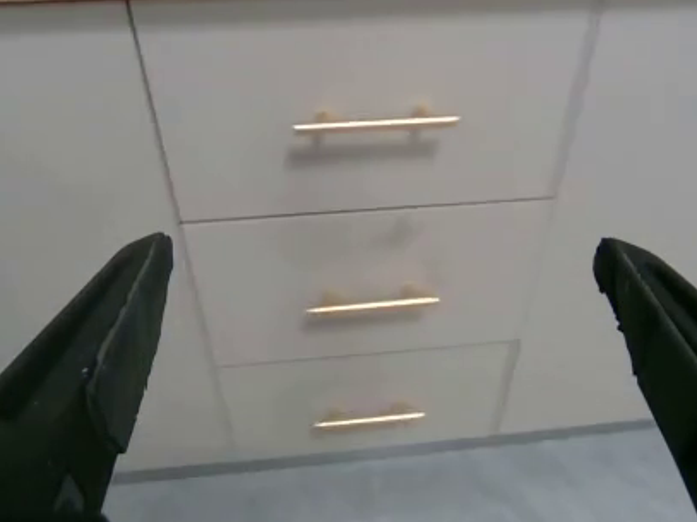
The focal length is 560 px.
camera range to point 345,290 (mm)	707
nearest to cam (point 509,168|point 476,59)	point 476,59
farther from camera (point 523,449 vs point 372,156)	point 523,449
